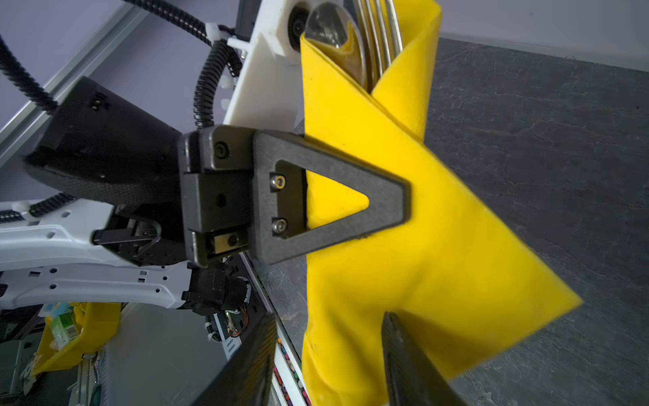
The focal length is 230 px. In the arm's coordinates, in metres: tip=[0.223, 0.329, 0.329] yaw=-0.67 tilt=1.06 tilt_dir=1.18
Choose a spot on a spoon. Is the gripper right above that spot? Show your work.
Spoon: pixel (332, 32)
Going straight down, the gripper lands at: (342, 326)
Offset right in the picture ≈ 0.025 m (as if seen from straight overhead; perspective puts the point's pixel left of the landing spot)
Offset up in the picture ≈ 0.103 m
Picture right, in the arm's axes = (cos(yaw), sin(yaw)) = (cos(-0.67), sin(-0.67)) = (0.784, -0.621)
Picture up, in the arm's axes = (-sin(yaw), cos(yaw)) = (0.621, 0.784)
Move = offset right * picture right + offset up * picture up = 0.025 * (0.784, -0.621) + 0.103 * (0.621, 0.784) = (0.084, 0.065) m
New position = tip + move = (0.223, 0.329) + (0.084, 0.065) = (0.307, 0.394) m
Length of the move = sqrt(0.084^2 + 0.065^2) = 0.106 m
Lined up (within 0.02 m)? 0.106 >= 0.02, so no
